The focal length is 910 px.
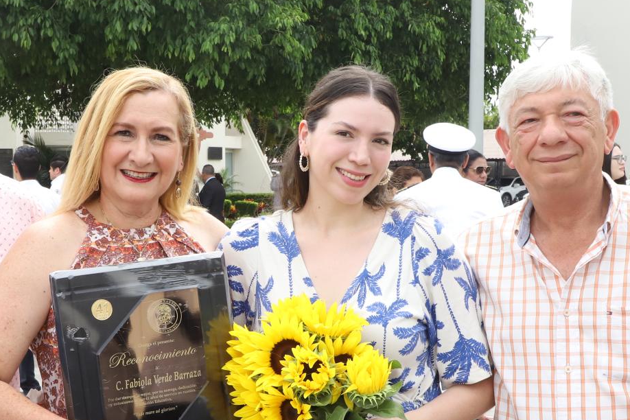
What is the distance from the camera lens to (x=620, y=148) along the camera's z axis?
15882mm

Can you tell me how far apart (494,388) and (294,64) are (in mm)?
12162

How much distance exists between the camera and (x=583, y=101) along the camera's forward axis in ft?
8.92

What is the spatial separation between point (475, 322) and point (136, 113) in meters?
1.16

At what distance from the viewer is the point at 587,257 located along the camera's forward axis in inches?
105

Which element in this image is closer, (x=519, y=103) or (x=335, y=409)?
(x=335, y=409)

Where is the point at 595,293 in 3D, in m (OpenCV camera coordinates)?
(0.79, 0.24, 2.66)

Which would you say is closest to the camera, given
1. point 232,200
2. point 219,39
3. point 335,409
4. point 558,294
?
point 335,409

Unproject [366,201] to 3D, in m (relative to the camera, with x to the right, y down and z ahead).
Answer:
(0.15, -0.02, 2.84)

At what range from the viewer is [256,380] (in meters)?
2.32

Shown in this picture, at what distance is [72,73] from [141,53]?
1.19m

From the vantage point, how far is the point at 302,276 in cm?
268

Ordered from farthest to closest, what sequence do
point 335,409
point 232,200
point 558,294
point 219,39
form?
point 232,200 → point 219,39 → point 558,294 → point 335,409

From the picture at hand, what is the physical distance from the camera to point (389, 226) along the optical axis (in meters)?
2.75

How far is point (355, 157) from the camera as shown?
2.68 m

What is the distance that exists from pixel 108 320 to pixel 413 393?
35.3 inches

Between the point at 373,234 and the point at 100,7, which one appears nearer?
the point at 373,234

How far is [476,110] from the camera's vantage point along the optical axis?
1294 centimetres

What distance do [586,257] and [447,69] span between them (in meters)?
15.7

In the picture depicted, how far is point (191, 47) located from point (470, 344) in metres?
11.0

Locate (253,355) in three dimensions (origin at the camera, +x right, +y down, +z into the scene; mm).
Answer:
(-159, 374, 2319)

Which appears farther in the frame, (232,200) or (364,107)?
(232,200)

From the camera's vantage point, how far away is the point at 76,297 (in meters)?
2.33
